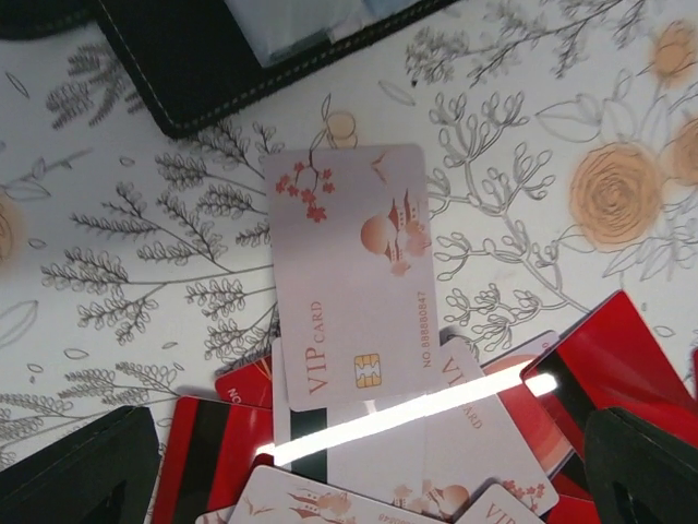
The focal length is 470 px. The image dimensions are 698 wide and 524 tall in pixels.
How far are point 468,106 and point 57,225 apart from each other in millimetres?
139

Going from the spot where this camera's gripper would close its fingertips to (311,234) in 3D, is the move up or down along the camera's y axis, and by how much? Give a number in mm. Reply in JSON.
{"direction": "up", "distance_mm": 43}

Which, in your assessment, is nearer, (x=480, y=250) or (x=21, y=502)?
(x=21, y=502)

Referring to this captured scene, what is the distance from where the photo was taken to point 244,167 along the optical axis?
0.15 m

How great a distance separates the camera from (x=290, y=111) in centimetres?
15.3

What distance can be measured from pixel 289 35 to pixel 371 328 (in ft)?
0.32

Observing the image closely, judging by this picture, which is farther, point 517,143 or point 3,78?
point 517,143

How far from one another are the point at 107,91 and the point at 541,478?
20.7cm

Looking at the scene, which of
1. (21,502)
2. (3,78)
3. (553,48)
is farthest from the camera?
(553,48)

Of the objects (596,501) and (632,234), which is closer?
(596,501)

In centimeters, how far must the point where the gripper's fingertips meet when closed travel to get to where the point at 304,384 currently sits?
6.8

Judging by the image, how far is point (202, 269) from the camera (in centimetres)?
15.7

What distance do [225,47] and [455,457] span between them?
16.3 centimetres

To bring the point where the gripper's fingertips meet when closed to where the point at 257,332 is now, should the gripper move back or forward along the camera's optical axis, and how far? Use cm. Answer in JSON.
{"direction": "forward", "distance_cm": 6.8}

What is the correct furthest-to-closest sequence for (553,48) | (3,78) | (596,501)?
(553,48)
(3,78)
(596,501)

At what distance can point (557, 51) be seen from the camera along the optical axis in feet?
0.53

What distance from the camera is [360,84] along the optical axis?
0.15m

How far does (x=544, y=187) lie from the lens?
0.17 metres

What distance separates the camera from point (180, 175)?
151mm

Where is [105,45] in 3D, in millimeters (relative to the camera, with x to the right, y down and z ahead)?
(-73, -65, 142)

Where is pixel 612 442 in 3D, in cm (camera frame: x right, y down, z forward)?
(4.8, 3.3, 8.4)

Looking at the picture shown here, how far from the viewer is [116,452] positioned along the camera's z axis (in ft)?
0.27

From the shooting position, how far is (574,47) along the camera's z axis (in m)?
0.16

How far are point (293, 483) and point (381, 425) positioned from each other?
0.121 ft

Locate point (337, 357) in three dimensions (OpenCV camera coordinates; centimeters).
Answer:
(-0.4, 3.2, 16.1)

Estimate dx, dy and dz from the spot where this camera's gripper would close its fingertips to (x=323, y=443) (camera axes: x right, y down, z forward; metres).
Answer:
(-0.014, 0.030, 0.072)

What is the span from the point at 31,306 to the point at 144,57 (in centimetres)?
8.5
